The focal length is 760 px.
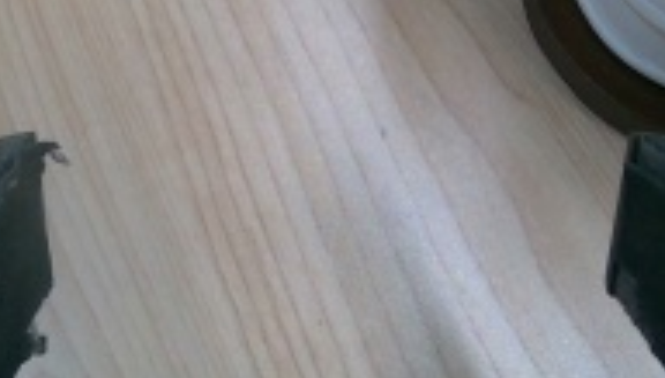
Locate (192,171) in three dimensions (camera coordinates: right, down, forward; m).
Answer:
(-0.034, -0.004, 0.182)

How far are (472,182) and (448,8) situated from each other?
4.8 cm

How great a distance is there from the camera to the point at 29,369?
0.546ft

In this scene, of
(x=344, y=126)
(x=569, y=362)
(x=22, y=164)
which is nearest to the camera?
(x=22, y=164)

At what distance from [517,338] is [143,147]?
0.320 feet

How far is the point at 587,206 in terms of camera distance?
0.174m

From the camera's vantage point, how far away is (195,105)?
0.618 ft

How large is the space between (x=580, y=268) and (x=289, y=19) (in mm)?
93

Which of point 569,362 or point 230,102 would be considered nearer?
point 569,362

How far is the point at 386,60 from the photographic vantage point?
190 millimetres

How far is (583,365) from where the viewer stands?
0.531 ft

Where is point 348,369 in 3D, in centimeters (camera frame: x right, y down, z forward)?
(0.3, 3.8, 16.3)

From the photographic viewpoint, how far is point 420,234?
17.4cm

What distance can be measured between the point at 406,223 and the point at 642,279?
0.272 feet

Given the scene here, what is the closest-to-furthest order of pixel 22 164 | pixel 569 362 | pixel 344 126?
pixel 22 164 < pixel 569 362 < pixel 344 126

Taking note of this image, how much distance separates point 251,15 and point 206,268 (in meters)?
0.069

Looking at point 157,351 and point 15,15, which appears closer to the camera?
point 157,351

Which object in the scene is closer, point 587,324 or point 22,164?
point 22,164

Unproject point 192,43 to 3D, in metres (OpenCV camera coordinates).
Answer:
(-0.037, -0.039, 0.195)

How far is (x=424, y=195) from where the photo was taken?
17.7 cm

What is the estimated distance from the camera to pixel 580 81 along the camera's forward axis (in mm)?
177

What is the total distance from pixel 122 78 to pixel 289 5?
0.048 metres

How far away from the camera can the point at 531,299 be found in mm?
167
